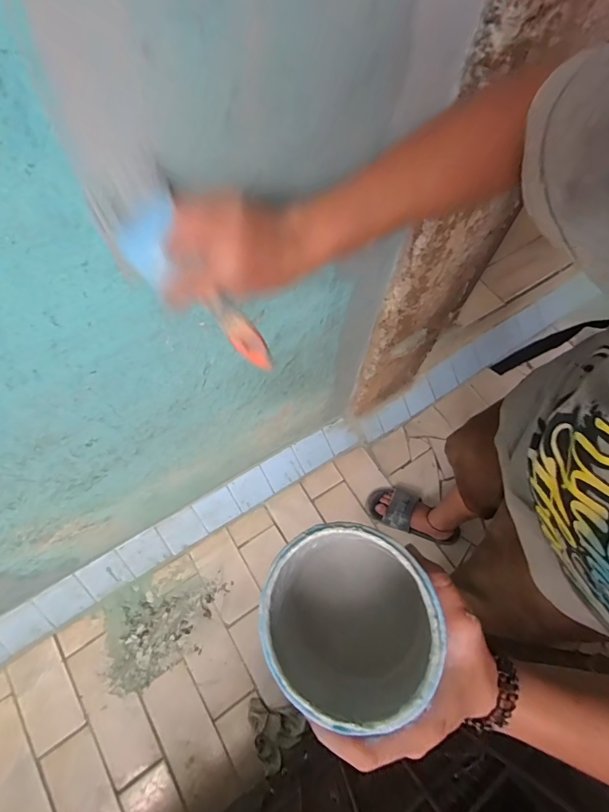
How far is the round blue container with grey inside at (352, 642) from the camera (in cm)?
27.9
